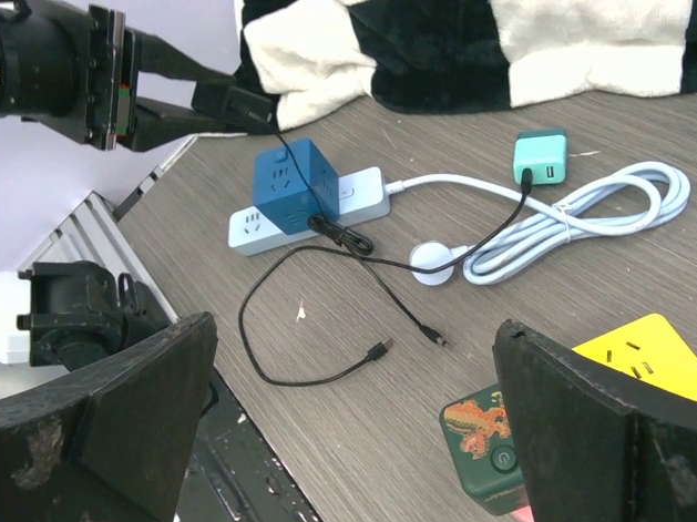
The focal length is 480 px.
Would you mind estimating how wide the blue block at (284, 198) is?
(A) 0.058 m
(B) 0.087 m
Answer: B
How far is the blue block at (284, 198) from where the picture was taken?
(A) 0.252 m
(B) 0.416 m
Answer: B
